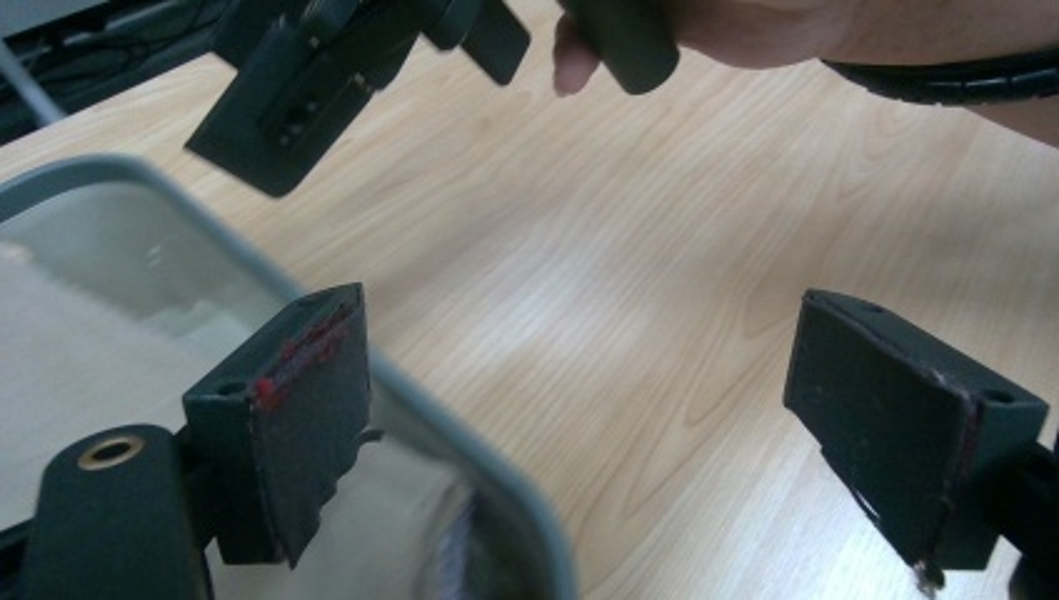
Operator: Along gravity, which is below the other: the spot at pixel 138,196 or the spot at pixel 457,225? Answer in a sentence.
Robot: The spot at pixel 457,225 is lower.
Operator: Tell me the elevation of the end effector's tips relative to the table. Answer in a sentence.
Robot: The tips are 130mm up.
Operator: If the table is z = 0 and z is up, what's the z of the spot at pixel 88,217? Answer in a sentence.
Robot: Its height is 68mm.
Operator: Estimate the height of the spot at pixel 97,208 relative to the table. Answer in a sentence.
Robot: It's 70mm up.
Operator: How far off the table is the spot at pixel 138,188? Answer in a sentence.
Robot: Its height is 78mm.
